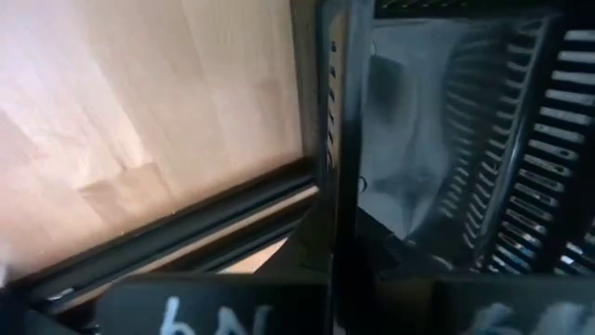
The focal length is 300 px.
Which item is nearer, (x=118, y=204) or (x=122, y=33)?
(x=122, y=33)

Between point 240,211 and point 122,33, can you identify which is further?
point 240,211

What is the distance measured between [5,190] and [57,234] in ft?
0.152

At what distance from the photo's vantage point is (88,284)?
0.687ft

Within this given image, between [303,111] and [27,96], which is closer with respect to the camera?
[27,96]

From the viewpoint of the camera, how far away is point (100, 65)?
15.0cm

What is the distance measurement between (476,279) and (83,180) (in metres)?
0.214

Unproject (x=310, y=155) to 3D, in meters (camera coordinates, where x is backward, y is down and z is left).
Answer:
(-0.259, -0.011, -0.012)

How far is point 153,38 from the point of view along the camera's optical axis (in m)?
0.153

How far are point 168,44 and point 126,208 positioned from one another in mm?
123

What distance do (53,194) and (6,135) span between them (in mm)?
46

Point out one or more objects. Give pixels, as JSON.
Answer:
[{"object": "held black basket", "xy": [437, 167]}]

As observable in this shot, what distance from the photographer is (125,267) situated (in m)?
0.218

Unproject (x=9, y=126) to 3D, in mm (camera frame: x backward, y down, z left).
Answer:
(-147, -21, 142)

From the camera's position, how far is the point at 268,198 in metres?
0.253

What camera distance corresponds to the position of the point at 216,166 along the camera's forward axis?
0.758 feet

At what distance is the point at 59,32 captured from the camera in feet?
0.438

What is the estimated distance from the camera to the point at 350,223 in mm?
76
